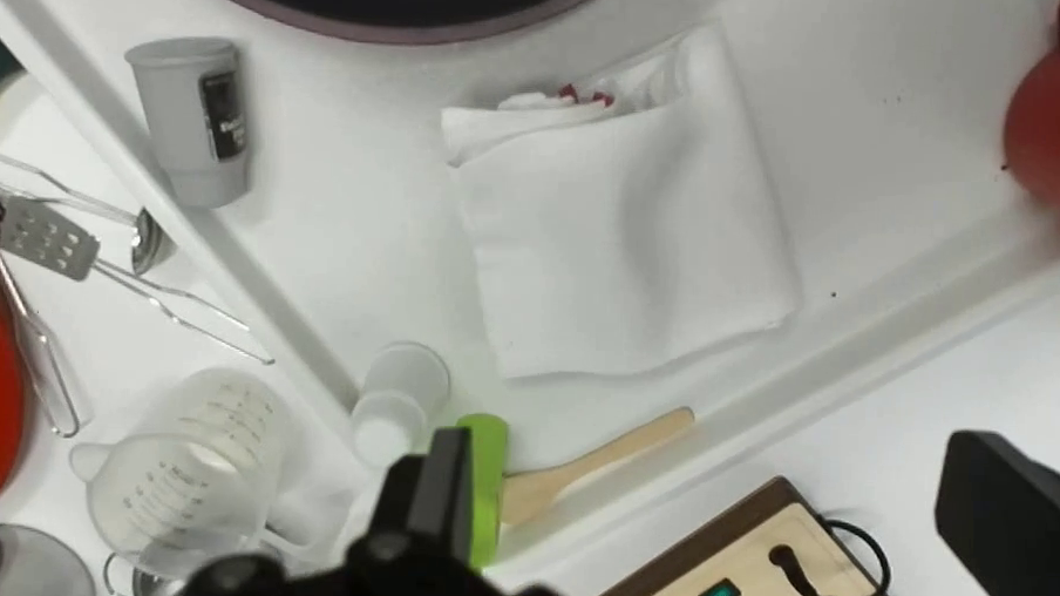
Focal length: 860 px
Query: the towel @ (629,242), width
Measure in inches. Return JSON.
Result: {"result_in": 6}
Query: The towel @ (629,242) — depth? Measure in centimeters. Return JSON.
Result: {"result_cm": 39}
